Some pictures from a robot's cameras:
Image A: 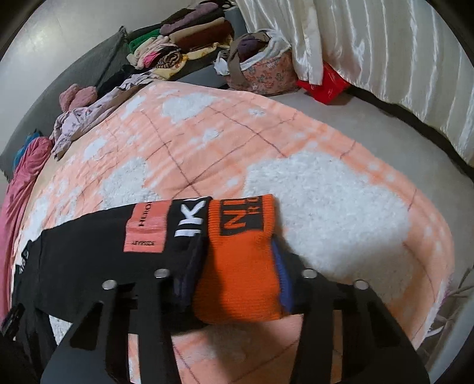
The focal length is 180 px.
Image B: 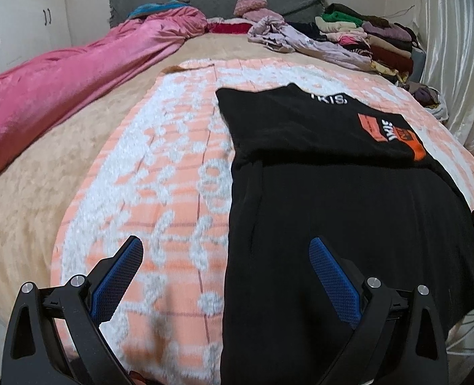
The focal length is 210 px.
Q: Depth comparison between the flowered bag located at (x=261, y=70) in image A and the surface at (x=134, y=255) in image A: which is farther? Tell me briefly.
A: It would be the flowered bag located at (x=261, y=70) in image A.
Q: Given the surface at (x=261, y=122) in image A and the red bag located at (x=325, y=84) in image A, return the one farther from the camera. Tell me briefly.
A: The red bag located at (x=325, y=84) in image A sits farther back.
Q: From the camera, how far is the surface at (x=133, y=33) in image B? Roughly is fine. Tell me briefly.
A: Roughly 52 cm.
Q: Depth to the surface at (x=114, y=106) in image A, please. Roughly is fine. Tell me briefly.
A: Roughly 54 cm from the viewpoint.
